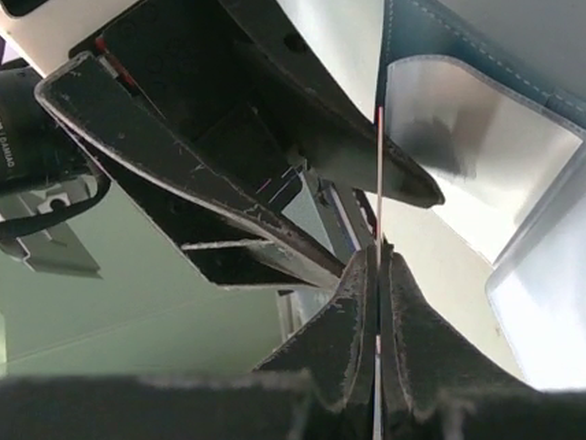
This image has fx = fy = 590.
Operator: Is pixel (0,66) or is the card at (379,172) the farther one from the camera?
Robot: Pixel (0,66)
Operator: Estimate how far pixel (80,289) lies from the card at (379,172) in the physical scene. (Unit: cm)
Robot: 181.8 cm
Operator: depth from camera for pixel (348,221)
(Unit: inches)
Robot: 18.7 in
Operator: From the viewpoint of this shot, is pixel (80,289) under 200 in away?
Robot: Yep
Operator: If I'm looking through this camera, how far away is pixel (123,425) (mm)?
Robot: 34 mm
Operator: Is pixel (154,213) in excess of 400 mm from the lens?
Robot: Nope
